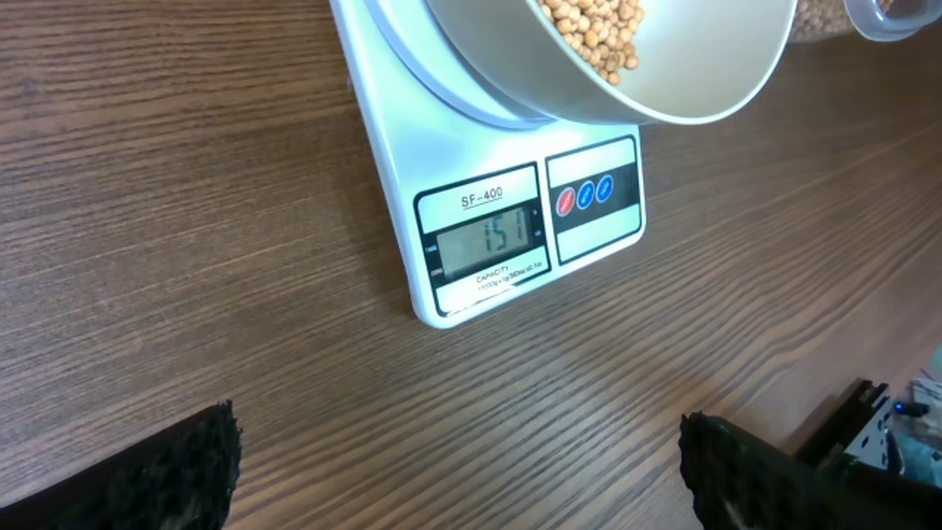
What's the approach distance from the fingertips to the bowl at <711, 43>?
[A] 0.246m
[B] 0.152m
B
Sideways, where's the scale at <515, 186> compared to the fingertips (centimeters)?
Right 2.0cm.
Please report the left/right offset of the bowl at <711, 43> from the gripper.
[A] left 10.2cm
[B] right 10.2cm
B
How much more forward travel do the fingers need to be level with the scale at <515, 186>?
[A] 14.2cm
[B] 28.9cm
A
